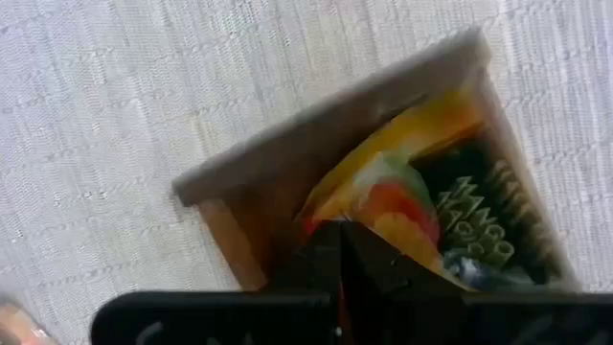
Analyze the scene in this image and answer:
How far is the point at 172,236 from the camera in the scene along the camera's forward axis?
10.8cm

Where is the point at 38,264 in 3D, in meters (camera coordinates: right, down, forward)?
(-0.099, 0.033, 0.113)

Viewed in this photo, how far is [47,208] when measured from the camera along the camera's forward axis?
10.8cm

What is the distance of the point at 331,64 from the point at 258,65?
2.3 centimetres

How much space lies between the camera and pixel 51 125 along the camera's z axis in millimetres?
103

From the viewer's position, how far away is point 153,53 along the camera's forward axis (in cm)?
9.7

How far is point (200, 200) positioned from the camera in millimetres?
106

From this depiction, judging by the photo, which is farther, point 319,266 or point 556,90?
point 556,90

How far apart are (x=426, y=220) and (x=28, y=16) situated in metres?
0.140

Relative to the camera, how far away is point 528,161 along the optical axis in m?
0.097

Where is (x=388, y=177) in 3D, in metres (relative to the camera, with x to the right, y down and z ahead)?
(0.024, 0.001, 0.096)

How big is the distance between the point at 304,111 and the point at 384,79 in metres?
0.026

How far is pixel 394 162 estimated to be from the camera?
0.317ft

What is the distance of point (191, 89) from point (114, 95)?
26 millimetres

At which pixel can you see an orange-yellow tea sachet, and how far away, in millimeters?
[396, 230], 97 millimeters

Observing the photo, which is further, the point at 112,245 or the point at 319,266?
the point at 112,245

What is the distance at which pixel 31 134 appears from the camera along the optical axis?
0.104m

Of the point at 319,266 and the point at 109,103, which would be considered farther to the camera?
the point at 109,103
